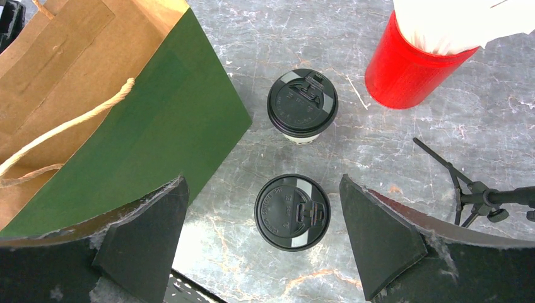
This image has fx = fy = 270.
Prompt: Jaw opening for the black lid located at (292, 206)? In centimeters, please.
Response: 8.6cm

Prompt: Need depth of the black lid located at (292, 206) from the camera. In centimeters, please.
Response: 31.2cm

